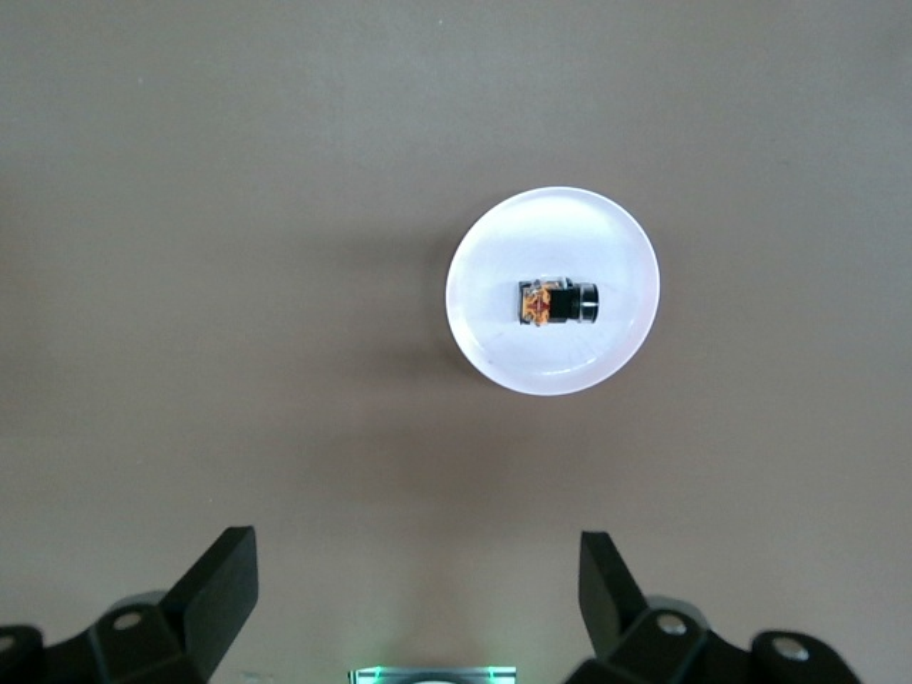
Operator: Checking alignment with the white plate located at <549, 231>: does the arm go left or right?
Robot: right
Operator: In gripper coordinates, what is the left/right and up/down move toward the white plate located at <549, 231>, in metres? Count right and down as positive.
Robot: 0.091, -0.120
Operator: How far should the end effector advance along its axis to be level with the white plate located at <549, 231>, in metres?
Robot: 0.326
